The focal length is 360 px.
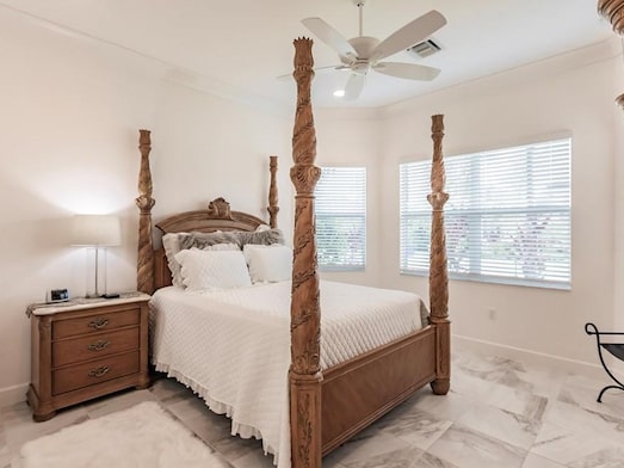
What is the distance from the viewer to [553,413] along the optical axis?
2.61 metres

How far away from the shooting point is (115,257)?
326 centimetres

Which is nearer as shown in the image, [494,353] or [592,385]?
[592,385]

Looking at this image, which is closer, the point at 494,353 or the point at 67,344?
the point at 67,344

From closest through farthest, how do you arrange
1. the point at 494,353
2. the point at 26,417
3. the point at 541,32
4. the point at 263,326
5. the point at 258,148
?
the point at 263,326 → the point at 26,417 → the point at 541,32 → the point at 494,353 → the point at 258,148

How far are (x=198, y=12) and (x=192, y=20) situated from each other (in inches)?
5.2

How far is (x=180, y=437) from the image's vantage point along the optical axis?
7.36ft

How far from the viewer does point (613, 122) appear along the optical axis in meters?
3.13

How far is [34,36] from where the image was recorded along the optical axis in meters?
2.81

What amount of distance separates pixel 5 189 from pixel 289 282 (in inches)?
94.7

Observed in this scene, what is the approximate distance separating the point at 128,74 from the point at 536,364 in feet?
15.8

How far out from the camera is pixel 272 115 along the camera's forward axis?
4643 millimetres

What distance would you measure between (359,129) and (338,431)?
12.8ft

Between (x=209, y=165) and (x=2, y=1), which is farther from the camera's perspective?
(x=209, y=165)

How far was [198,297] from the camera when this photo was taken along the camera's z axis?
2818 millimetres

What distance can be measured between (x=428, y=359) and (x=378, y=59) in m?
2.29

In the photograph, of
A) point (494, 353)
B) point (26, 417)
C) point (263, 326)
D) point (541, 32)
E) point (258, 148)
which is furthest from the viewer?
point (258, 148)

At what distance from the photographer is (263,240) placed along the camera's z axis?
4036mm

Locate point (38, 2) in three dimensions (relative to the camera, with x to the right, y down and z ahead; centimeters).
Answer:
(-196, -166, 255)

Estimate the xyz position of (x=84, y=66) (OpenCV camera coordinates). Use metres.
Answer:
(-1.97, -1.45, 3.07)

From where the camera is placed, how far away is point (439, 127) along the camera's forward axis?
2973mm

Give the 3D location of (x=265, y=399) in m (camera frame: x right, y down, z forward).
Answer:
(-0.26, 0.92, 1.97)

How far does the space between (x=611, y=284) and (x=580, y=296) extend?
0.84 feet
